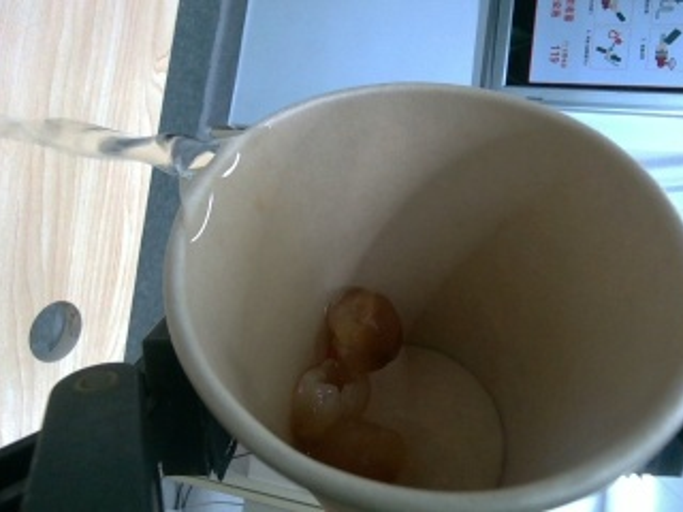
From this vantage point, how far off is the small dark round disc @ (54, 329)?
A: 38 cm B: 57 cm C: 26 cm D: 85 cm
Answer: A
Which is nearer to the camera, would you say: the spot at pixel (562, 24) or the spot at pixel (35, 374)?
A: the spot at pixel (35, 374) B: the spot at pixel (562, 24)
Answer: A
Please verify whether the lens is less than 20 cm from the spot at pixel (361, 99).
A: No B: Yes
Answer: B
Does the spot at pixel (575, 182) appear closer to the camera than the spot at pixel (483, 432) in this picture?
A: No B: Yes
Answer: B
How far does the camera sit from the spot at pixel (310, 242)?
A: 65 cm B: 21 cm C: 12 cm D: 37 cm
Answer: C
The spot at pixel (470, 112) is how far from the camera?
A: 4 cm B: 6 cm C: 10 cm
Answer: C
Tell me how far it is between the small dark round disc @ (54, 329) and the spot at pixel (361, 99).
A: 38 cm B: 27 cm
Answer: A
